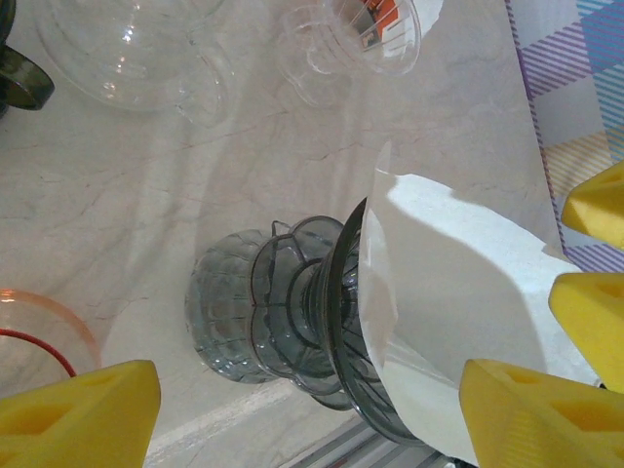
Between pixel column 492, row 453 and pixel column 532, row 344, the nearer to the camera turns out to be pixel column 492, row 453.
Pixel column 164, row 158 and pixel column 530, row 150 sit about 56.3 cm from each other.
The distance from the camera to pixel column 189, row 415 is 26.0 cm.
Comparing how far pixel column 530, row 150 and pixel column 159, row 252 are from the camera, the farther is pixel column 530, row 150.
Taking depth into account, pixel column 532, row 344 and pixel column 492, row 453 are 7.7 cm apart.
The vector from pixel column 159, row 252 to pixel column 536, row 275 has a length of 22.3 cm.
